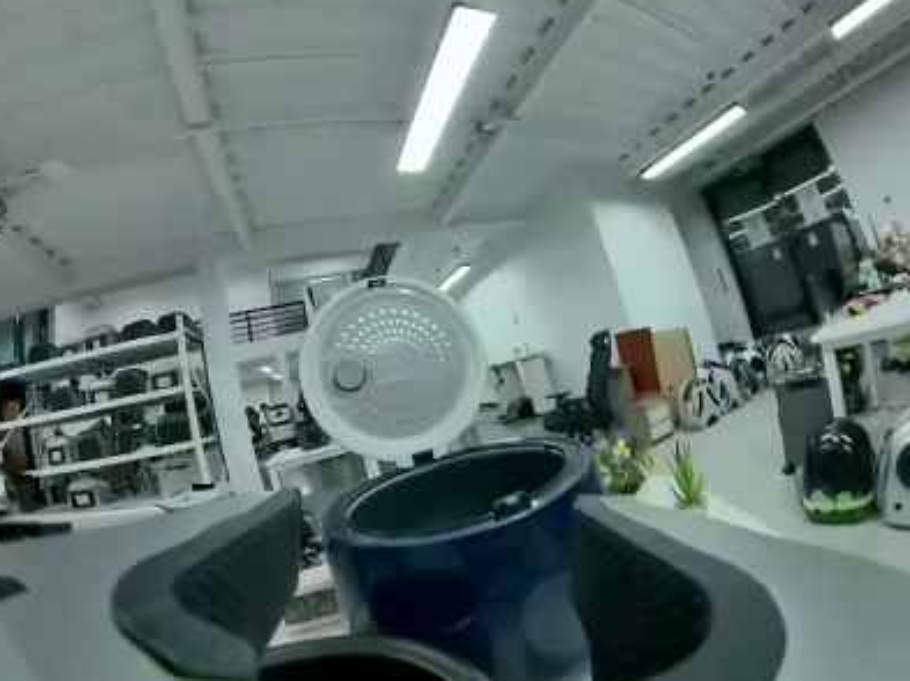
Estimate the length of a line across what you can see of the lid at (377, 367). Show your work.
True span ≈ 26.7 cm
Opposite edges: (299, 367), (485, 367)
Span in the image = 485 - 299 = 186 px
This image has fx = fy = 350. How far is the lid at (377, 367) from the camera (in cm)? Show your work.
Distance = focal length · true span / span in the image = 350 · 26.7 / 186 = 50.2 cm
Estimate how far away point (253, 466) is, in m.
2.75
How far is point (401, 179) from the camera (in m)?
3.00
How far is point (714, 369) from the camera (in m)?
2.71
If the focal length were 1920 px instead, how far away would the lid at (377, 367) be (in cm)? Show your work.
Distance = focal length · true span / span in the image = 1920 · 26.7 / 186 = 275.6 cm
